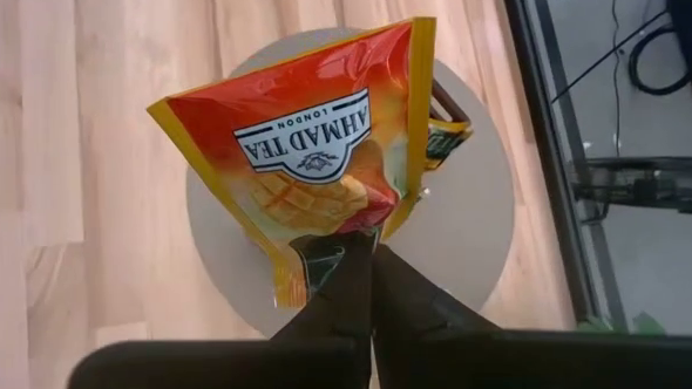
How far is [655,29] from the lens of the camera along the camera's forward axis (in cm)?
187.9

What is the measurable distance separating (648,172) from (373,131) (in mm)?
1498

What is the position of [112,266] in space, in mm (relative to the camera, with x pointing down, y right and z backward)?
(66, -214, -337)

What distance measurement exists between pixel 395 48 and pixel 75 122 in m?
0.379

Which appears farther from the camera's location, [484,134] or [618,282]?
[618,282]

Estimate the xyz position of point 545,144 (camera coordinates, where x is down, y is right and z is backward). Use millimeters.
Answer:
(-64, 255, -495)

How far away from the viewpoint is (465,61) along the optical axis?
49.6cm

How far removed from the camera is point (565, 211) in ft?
1.580

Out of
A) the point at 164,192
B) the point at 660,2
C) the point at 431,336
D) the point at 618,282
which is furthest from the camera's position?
the point at 660,2

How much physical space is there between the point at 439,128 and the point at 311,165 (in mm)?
335

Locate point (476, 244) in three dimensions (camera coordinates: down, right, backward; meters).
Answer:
(0.059, 0.153, -0.451)

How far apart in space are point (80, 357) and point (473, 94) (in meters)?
0.506

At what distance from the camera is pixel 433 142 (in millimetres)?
394

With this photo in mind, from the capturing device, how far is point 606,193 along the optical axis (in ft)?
4.043

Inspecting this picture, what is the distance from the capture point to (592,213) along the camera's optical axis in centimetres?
161.5

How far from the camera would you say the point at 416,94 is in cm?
9.3

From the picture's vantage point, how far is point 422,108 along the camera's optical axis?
9.6 centimetres

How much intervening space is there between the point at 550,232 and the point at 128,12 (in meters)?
0.548

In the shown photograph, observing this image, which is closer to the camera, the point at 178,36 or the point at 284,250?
the point at 284,250

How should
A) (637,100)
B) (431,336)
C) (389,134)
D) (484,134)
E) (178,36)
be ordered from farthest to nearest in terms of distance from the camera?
(637,100)
(484,134)
(178,36)
(389,134)
(431,336)

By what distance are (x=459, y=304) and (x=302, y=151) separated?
0.159 feet

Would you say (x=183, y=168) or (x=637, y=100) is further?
(x=637, y=100)

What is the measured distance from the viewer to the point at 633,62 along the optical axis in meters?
1.814
